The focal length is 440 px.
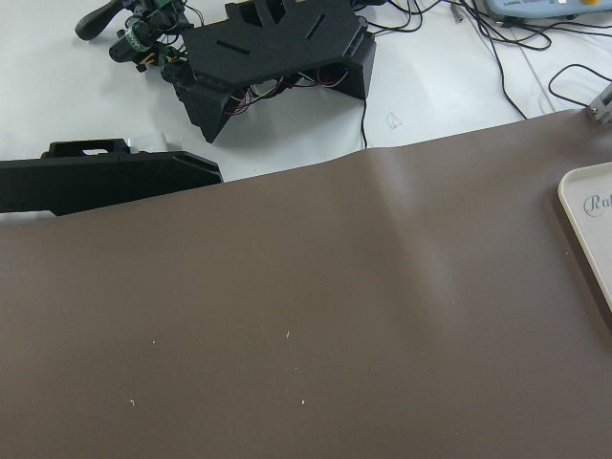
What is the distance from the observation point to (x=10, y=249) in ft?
1.725

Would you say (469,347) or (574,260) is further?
(574,260)

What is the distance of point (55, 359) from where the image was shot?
480mm

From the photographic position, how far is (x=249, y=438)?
0.453m

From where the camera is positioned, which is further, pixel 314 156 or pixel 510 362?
pixel 314 156

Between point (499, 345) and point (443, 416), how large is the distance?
10.1 centimetres

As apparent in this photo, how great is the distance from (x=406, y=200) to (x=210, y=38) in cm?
34.9

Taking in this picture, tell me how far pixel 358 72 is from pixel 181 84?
0.255 meters

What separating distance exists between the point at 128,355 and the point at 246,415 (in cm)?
14.4

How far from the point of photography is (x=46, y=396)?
46.6 cm

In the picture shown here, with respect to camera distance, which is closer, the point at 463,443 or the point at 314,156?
the point at 463,443

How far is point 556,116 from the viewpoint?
0.604 metres

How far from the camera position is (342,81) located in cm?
70.6

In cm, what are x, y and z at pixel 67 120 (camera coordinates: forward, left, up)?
(71.7, 38.6, 18.1)

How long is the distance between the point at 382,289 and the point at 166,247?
25.8cm

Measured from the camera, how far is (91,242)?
0.530 m

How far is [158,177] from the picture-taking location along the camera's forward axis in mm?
553

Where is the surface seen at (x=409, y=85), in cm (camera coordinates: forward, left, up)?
(75.2, -17.4, 24.8)

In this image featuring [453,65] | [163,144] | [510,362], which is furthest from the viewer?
[453,65]

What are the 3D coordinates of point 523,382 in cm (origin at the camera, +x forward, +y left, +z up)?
(47.6, -23.3, -16.2)

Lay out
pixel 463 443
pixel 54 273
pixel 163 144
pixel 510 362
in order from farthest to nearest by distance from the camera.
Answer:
1. pixel 163 144
2. pixel 54 273
3. pixel 510 362
4. pixel 463 443

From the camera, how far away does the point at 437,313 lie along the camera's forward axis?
50.4cm

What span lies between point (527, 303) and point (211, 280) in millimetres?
363
